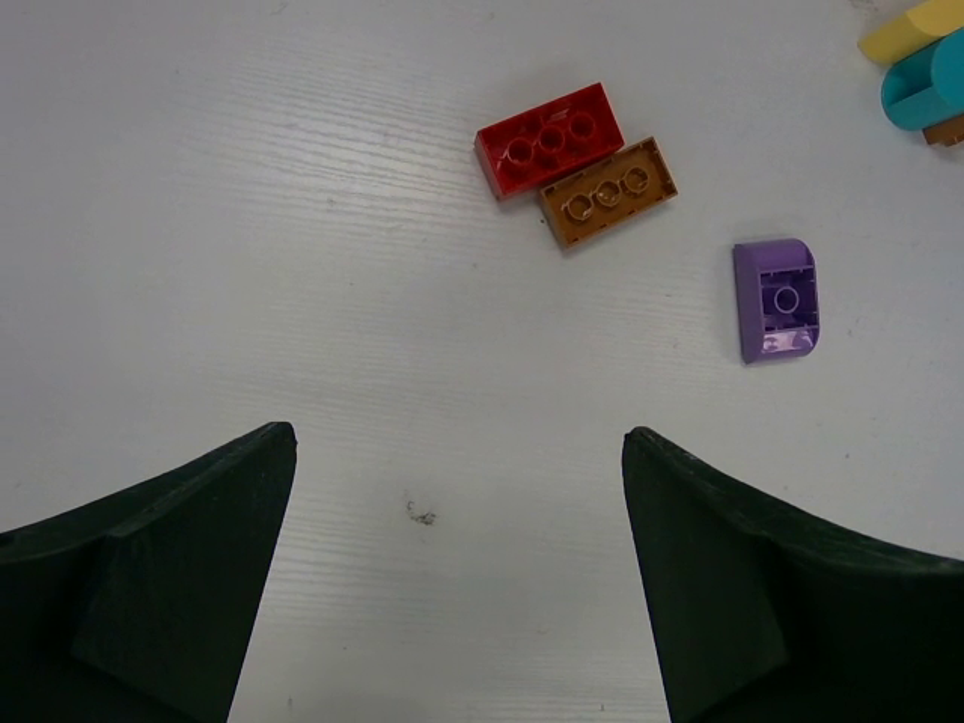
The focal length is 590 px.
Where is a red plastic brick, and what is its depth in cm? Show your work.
Location: (544, 143)
Opposite edges: (484, 168), (613, 117)
Apparent span = sqrt((613 - 484)^2 + (168 - 117)^2) = 139 px
Real span ≈ 6.6 cm
Depth = focal length * real span / apparent span = 590 * 6.6 / 139 = 28.0 cm
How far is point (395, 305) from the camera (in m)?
0.289
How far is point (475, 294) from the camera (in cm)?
29.3
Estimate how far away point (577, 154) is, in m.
0.277
